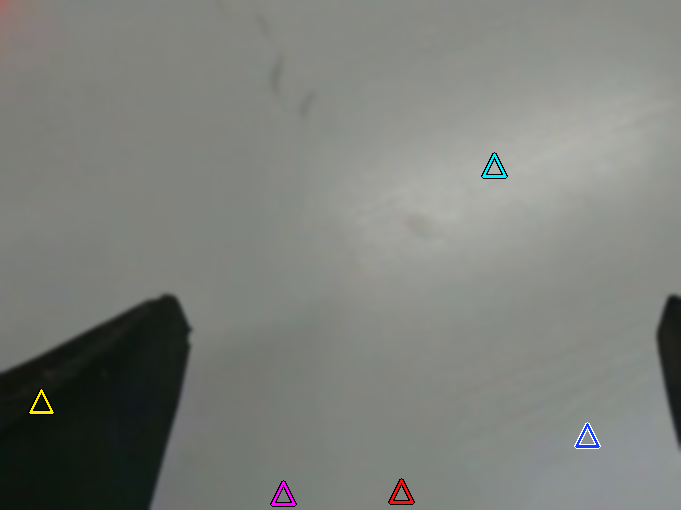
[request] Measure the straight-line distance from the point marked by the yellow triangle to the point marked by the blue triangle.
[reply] roughly 30.1 cm
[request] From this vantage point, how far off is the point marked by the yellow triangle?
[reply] The point marked by the yellow triangle sits about 10.6 cm away.
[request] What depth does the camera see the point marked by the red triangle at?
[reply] Depth: 35.1 cm.
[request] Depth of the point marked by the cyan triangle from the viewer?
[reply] Roughly 35.8 cm.
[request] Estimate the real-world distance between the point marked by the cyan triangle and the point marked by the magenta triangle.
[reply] ~16.4 cm
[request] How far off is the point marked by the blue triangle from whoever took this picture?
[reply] It's 36.2 cm away.
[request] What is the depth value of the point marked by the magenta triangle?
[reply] Close to 34.5 cm.
